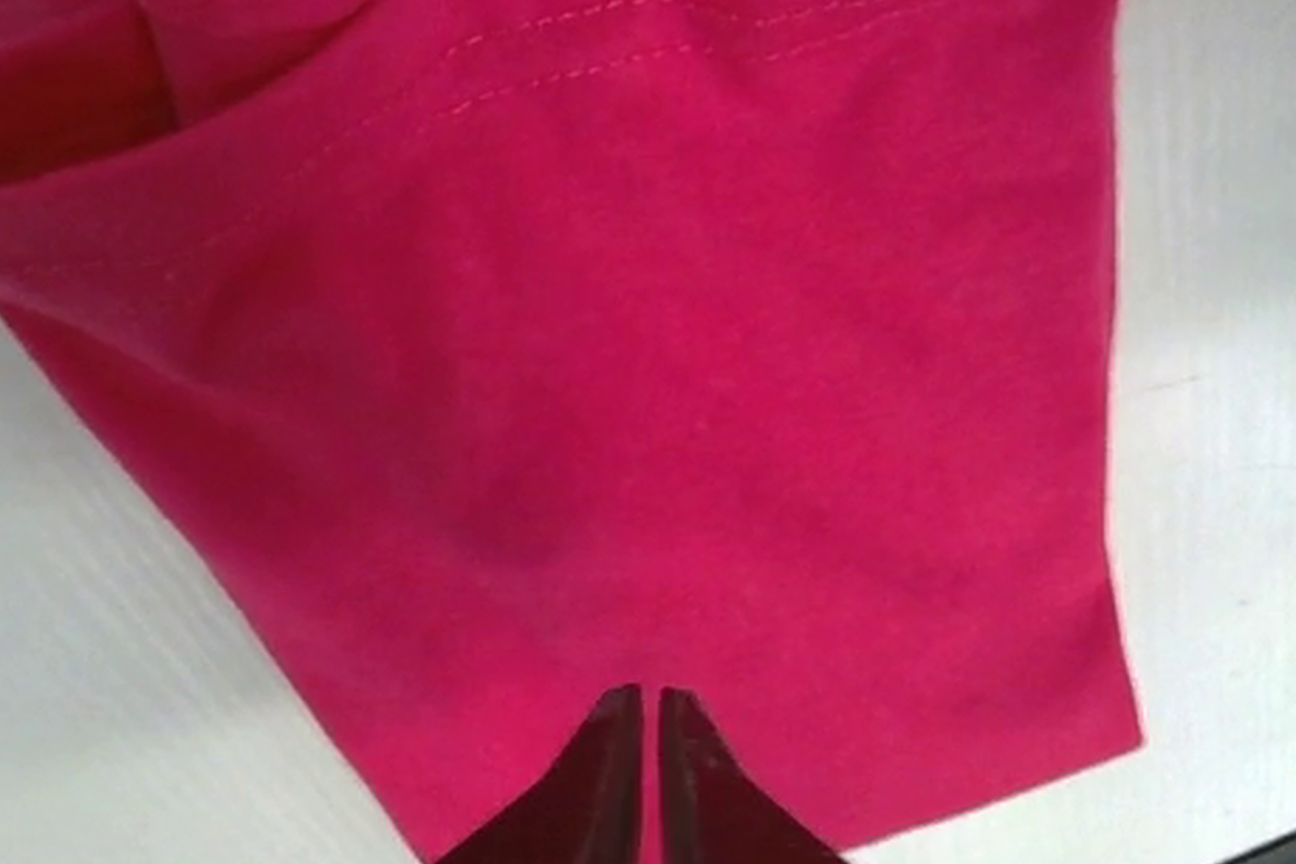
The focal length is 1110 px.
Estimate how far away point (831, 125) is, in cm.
15.1
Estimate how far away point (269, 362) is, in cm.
14.9
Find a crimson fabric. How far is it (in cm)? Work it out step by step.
Location: (580, 283)
Opposite edges: (49, 374), (1105, 374)
Span in the image = 1105 − 49 = 1056 px
Actual span ≈ 16.2 cm
Depth = focal length × actual span ÷ span in the image = 1110 × 16.2 ÷ 1056 = 17.0 cm
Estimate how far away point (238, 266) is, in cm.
13.7
